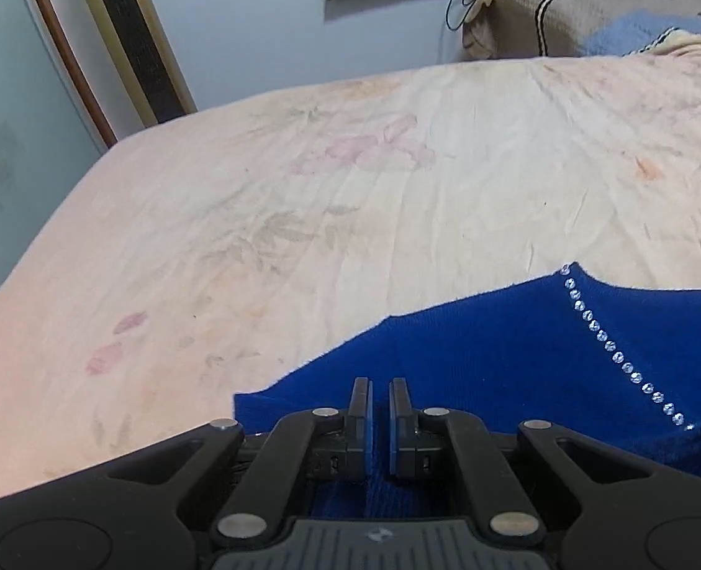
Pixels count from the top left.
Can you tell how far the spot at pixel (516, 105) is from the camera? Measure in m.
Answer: 0.342 m.
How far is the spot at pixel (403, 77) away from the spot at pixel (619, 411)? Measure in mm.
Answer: 380 mm.
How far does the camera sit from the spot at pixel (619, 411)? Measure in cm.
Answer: 15.7 cm.
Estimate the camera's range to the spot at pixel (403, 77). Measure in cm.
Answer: 43.1 cm.
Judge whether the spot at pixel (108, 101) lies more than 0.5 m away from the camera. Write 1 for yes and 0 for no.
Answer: 1
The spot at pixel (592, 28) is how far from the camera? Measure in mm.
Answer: 570 mm.
